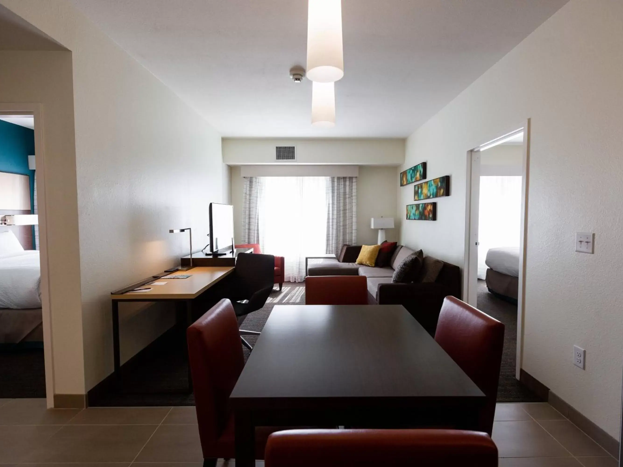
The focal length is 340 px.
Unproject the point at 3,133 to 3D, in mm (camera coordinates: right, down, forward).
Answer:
(-4439, -1443, 5069)

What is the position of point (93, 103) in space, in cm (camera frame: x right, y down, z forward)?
(-149, -89, 238)

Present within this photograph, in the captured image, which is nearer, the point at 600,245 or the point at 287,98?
the point at 600,245

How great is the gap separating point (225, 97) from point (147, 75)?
88 centimetres

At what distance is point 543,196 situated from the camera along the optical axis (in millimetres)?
2289

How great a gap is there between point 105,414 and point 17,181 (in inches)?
184

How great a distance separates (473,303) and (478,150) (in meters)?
1.61

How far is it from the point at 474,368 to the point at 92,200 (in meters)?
2.50

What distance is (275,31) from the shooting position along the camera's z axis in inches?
95.7

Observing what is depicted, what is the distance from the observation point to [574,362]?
6.55 feet

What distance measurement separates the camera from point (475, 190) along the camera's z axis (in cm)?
347

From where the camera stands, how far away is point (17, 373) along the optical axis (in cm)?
287

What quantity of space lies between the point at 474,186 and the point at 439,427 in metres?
2.71

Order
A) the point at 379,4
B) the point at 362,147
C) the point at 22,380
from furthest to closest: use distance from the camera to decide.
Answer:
the point at 362,147, the point at 22,380, the point at 379,4

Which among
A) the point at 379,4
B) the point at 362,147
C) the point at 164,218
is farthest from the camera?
the point at 362,147

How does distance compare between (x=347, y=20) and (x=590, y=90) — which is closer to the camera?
(x=590, y=90)

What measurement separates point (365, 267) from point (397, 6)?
151 inches

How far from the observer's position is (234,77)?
3267 mm

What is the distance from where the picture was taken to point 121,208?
8.86ft

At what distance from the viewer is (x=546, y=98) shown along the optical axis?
7.28 feet

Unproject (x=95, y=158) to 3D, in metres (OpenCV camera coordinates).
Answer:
(-1.48, -0.51, 2.39)

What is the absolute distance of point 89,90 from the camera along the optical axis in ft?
7.67

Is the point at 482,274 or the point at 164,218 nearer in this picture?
the point at 164,218
